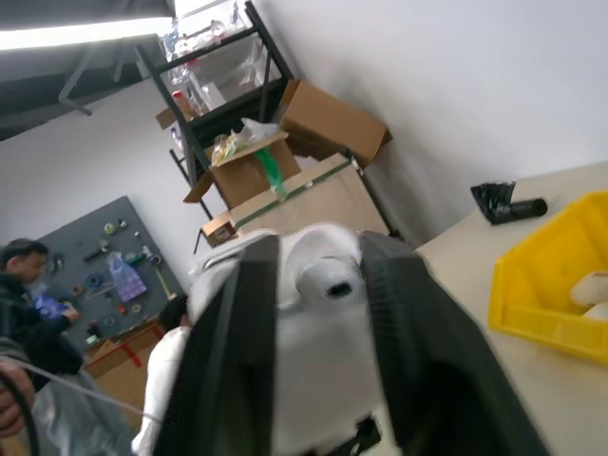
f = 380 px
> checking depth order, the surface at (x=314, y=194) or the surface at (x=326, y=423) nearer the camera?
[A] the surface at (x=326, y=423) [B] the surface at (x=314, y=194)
A
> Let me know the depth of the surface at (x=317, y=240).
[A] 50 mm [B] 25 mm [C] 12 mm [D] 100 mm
D
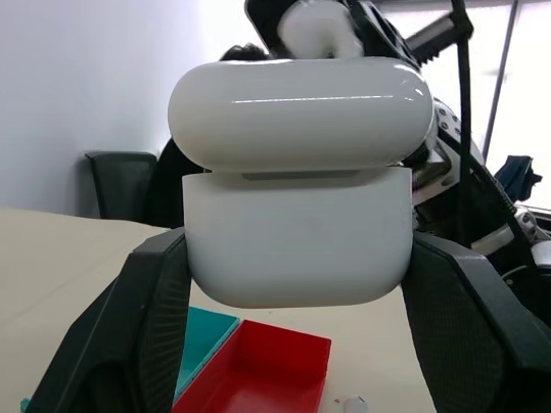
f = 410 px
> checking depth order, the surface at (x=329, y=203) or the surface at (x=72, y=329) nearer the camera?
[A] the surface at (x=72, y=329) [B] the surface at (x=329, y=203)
A
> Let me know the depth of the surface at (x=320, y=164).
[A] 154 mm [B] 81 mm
B
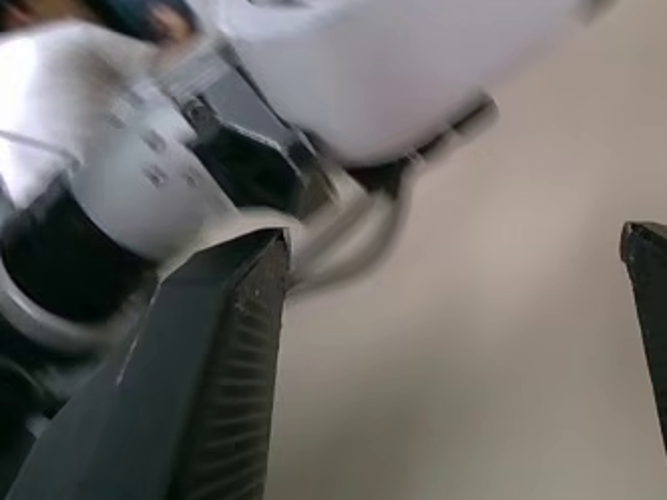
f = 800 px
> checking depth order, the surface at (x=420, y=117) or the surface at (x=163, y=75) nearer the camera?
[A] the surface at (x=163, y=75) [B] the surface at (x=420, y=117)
B
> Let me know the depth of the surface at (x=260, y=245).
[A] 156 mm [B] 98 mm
B
